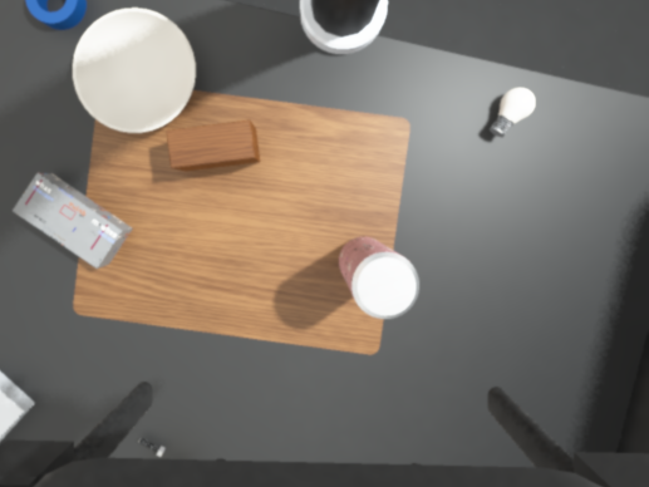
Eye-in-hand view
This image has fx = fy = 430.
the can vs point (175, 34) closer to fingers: The can
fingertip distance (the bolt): 42.5 cm
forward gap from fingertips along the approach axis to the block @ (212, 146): 26.9 cm
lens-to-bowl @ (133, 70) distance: 46.3 cm
